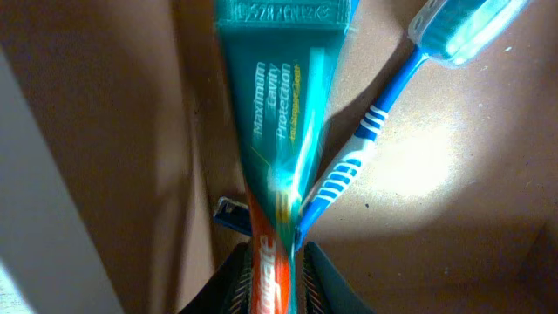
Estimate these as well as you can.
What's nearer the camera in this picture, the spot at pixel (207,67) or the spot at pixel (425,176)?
the spot at pixel (207,67)
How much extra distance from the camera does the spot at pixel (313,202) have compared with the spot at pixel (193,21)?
3.1 centimetres
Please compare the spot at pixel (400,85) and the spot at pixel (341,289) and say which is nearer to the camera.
the spot at pixel (341,289)
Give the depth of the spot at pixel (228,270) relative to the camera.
7.3 centimetres
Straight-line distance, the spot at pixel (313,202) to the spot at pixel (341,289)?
7.0 centimetres
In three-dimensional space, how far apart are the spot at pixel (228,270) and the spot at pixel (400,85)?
9.7 centimetres
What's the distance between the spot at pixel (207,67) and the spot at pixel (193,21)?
1.7 centimetres
